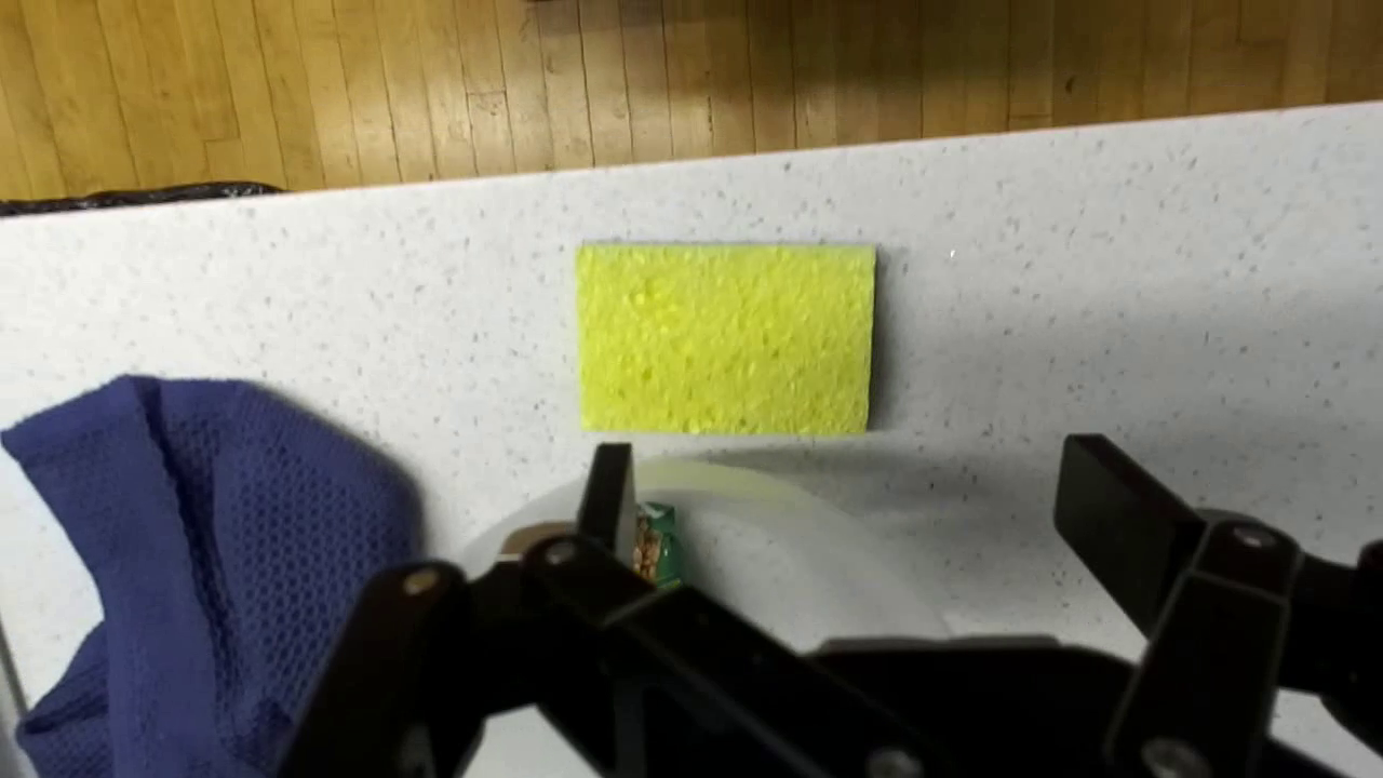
Operator: how long is the thing, the yellow sponge
Answer in mm.
Robot: 112 millimetres
Operator: what depth is the yellow sponge at
Answer in mm.
Robot: 304 millimetres
Operator: the yellow sponge, width
Answer in mm.
Robot: 73 millimetres
Operator: How far is the yellow sponge at (727, 327) from the blue cloth at (232, 514)? Answer in mm.
Robot: 210 millimetres
